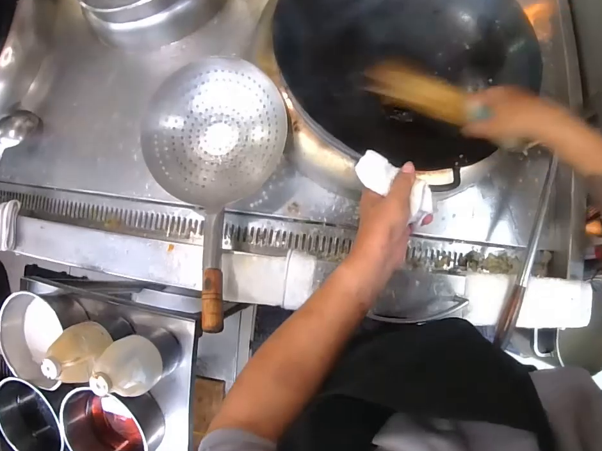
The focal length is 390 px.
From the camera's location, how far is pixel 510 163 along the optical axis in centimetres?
73.8

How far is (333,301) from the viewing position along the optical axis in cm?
41.3

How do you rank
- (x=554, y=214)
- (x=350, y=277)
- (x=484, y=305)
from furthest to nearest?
1. (x=554, y=214)
2. (x=484, y=305)
3. (x=350, y=277)

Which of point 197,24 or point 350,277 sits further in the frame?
point 197,24

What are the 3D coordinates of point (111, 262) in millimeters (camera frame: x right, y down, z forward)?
(-353, 69, 670)

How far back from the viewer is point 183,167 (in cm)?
68.3

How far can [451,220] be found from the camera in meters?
0.73

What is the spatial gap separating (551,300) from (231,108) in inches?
27.57

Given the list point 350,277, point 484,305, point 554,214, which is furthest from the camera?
point 554,214

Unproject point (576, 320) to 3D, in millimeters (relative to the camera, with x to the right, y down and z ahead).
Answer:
(521, 187, 603)

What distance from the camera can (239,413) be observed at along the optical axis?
0.37 metres

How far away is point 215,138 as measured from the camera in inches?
27.53

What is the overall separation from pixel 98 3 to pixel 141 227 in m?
0.48

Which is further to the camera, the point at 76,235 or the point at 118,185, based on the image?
the point at 118,185

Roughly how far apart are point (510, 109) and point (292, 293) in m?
0.44

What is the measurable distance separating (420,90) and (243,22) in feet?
1.48

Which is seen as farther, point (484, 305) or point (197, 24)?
point (197, 24)

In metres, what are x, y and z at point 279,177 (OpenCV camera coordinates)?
(-0.042, -0.091, 0.749)

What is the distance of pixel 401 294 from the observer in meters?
0.63

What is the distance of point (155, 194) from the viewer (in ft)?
2.44

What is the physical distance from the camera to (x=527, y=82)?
0.54m

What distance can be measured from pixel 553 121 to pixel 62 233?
32.62 inches

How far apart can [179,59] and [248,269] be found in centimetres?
47.8
